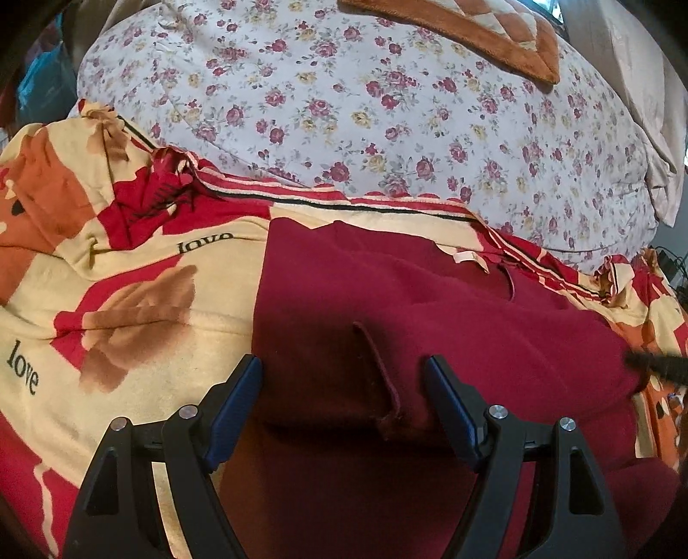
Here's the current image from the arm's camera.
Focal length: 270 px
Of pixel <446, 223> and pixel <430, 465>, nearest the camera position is pixel <430, 465>.
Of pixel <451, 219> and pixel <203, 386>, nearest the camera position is pixel <203, 386>.
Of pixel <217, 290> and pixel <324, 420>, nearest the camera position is pixel <324, 420>.
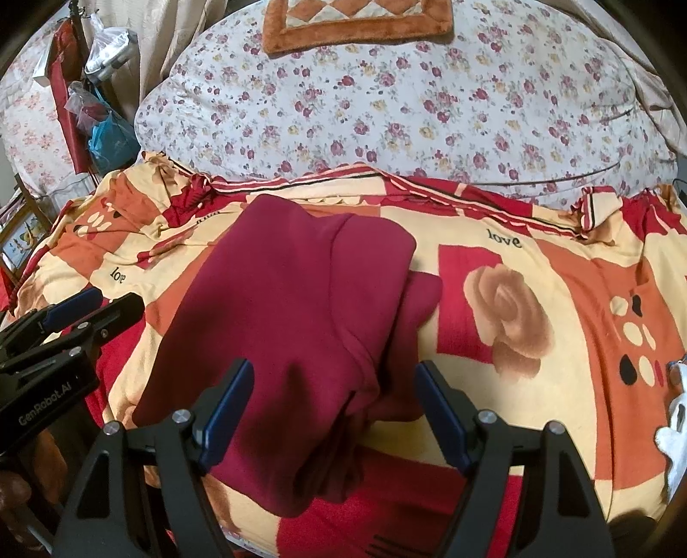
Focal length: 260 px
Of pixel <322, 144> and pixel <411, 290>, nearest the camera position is pixel <411, 290>.
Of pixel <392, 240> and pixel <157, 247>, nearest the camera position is pixel <392, 240>.
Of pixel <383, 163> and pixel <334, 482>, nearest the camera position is pixel <334, 482>.
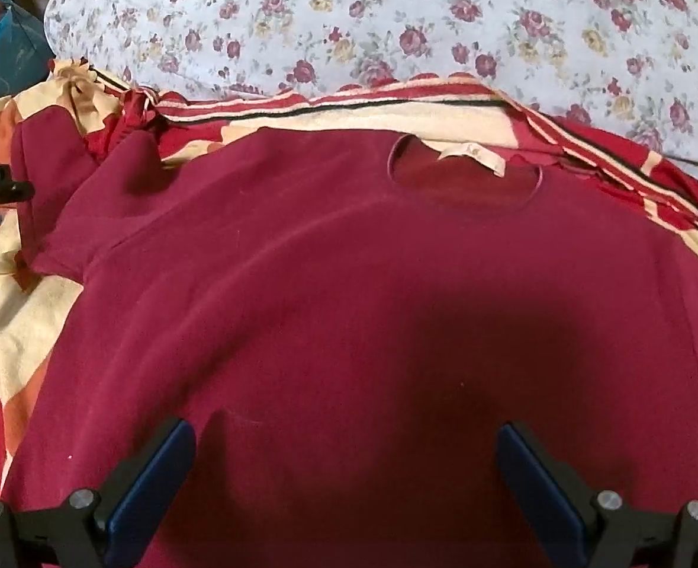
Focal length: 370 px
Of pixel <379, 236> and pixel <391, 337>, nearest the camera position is pixel <391, 337>.
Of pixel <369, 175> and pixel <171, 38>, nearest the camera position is pixel <369, 175>.
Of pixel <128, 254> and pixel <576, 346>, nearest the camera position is pixel <576, 346>.
